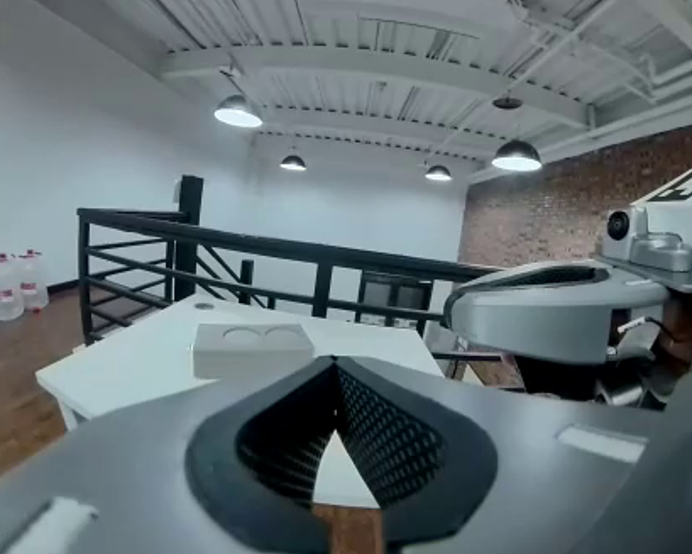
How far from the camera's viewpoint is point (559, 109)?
2145 millimetres

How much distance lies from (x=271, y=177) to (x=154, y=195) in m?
3.346

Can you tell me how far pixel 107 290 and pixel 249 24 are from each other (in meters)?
2.728

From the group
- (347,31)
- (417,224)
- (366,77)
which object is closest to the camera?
(347,31)

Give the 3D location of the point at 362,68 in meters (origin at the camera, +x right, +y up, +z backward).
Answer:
(0.202, 2.159, -2.142)

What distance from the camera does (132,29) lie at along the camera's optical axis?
4.695ft

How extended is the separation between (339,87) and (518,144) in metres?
2.519

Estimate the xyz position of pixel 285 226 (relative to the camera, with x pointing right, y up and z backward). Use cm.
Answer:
(-149.6, 122.8, -606.4)

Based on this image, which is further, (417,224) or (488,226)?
(417,224)

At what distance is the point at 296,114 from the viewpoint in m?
3.947

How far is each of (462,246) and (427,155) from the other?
2.475 m

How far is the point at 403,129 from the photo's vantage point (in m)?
3.975

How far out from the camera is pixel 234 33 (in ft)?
6.040

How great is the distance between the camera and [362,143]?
18.474ft

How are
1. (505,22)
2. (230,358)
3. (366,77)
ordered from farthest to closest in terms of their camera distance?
(366,77)
(505,22)
(230,358)

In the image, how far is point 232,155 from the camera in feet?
15.328

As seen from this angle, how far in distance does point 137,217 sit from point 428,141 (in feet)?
14.591

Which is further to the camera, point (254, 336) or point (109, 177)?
point (109, 177)

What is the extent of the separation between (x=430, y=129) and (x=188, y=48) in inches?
156.00

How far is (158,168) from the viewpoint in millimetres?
2772

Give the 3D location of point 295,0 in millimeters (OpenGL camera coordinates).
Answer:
(-424, 2372, -1428)

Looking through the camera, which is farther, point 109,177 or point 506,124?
point 506,124

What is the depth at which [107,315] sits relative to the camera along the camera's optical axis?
1.126 meters
